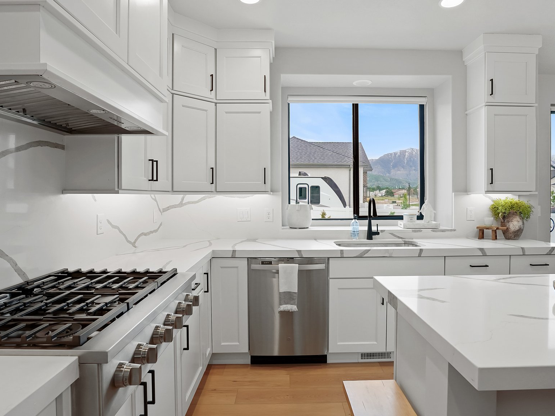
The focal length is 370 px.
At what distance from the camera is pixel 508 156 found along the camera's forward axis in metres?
3.00

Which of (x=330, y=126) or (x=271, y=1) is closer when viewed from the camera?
(x=271, y=1)

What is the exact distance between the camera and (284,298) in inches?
103

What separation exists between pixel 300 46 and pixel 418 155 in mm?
1588

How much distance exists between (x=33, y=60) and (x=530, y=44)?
3496 millimetres

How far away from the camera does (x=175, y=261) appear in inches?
82.7

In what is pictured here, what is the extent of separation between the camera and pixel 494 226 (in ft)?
10.6

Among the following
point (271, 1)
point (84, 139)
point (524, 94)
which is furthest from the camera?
point (524, 94)

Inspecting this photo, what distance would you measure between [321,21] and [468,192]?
6.36 ft

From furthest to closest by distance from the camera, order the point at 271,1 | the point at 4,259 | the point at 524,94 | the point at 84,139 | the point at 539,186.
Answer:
the point at 539,186
the point at 524,94
the point at 271,1
the point at 84,139
the point at 4,259

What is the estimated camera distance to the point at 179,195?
318 cm

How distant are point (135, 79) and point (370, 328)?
226 centimetres

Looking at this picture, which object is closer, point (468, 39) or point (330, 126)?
point (468, 39)

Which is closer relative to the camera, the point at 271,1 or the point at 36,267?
the point at 36,267

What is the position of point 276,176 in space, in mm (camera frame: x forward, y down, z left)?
(3205, -275, 5)

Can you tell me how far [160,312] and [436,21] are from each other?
2.78 m

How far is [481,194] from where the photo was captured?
3233mm

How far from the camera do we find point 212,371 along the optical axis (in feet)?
8.80

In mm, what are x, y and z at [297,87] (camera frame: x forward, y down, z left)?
(3553, -1163, -193)

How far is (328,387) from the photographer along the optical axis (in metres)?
2.42

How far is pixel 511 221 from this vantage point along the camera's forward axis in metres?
3.12

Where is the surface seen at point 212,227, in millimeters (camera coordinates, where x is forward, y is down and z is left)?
(3231, 172, 566)

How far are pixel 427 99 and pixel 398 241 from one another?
148cm
